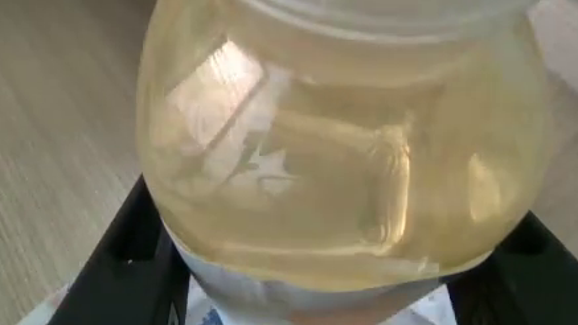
Estimate depth: the spot at pixel column 105, row 202. Give it in cm. -> From where the picture was taken, the spot at pixel column 105, row 202 is about 32.6 cm away.
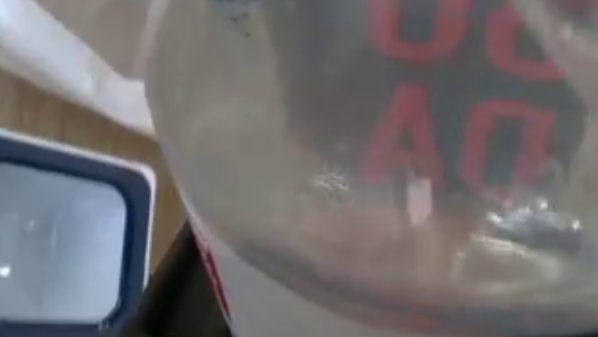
Estimate depth: the spot at pixel column 137, row 4. Give it in cm. -> From where the picture was taken, the spot at pixel column 137, row 4 is about 37.8 cm away.
